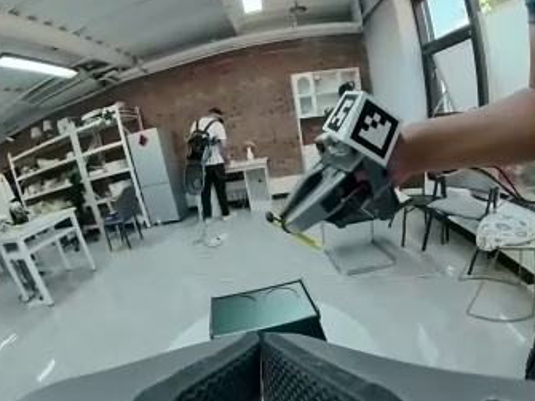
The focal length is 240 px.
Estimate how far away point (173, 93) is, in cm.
397.8
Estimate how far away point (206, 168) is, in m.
3.517
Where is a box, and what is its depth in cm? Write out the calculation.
Location: (262, 312)
Opposite edges: (211, 308), (318, 310)
Size in the image = sqrt((318 - 211)^2 + (310 - 308)^2) = 107 px
Actual size ≈ 26.8 cm
Depth = focal length * actual size / size in the image = 240 * 26.8 / 107 = 60.1 cm
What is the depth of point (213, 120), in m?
3.375
